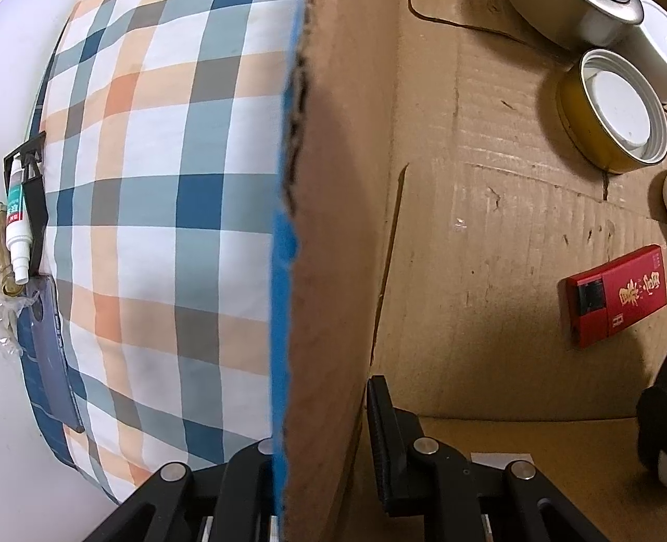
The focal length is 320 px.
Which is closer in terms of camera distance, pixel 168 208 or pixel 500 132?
pixel 500 132

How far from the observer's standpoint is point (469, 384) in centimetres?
14.1

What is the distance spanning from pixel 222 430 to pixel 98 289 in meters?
0.120

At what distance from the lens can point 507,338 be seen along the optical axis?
0.446ft

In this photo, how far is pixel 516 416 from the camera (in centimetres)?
13.7

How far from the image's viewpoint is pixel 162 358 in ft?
0.552

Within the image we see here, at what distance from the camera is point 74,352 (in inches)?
7.34

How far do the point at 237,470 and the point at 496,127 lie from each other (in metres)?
0.168

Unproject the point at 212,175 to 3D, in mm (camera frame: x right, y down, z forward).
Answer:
(-62, -50, 153)

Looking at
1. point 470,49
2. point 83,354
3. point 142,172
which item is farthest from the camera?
point 83,354

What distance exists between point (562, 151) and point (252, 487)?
184 millimetres

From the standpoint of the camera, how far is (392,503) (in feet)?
0.188

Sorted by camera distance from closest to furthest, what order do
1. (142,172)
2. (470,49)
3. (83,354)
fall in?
(470,49) → (142,172) → (83,354)

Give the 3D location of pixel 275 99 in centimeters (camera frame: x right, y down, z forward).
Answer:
(-3.0, -8.7, 14.5)

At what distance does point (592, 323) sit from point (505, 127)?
102 mm

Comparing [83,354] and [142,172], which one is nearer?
[142,172]

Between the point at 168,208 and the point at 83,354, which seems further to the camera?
the point at 83,354

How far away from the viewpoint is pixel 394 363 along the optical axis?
14.6 cm

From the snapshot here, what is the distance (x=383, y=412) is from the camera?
0.289 ft

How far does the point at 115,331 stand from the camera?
0.171 meters

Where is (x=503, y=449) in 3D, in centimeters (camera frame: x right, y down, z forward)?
(7.8, 8.1, 11.6)

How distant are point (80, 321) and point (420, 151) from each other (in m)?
0.242

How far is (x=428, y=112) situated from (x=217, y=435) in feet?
0.693
